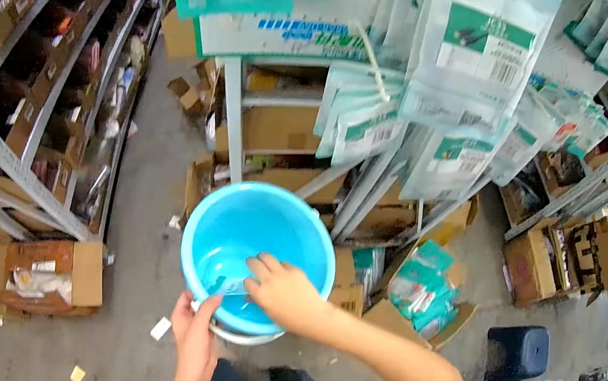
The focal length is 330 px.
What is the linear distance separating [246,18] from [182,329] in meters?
0.42

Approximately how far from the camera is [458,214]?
1.45m

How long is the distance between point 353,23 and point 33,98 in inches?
37.06

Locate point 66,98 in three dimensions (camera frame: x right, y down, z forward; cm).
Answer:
(-91.5, -38.1, 99.6)

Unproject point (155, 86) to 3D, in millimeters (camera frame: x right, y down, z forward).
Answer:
(-934, -682, 1868)

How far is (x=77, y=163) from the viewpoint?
1.04 meters

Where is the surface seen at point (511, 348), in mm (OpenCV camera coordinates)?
(1181, 830, 1368)

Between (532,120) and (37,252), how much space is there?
178.0 centimetres

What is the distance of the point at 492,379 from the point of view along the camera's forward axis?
137.7cm

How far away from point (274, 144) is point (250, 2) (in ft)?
1.72

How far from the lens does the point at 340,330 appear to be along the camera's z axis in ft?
1.14

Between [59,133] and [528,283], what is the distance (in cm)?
248.7

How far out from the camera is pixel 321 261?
0.47 meters

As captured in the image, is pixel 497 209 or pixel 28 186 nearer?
pixel 28 186

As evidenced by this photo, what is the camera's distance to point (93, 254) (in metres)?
1.08

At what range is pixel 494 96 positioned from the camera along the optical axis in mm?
340

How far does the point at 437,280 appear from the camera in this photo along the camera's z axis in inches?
53.53

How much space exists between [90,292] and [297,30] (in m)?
1.18

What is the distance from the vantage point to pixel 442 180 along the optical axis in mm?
541
